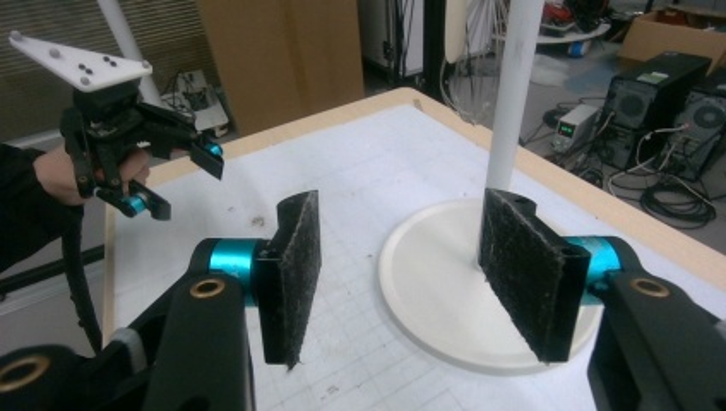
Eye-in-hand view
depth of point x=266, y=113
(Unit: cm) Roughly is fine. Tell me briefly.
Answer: From the viewpoint of this photo, point x=266, y=113 is 194 centimeters away.
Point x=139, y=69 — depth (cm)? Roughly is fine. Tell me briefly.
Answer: The camera sees point x=139, y=69 at a depth of 32 centimeters.
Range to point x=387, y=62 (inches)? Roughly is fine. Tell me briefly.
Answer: In camera coordinates, point x=387, y=62 has a depth of 88 inches.
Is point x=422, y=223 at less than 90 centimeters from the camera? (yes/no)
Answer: Yes
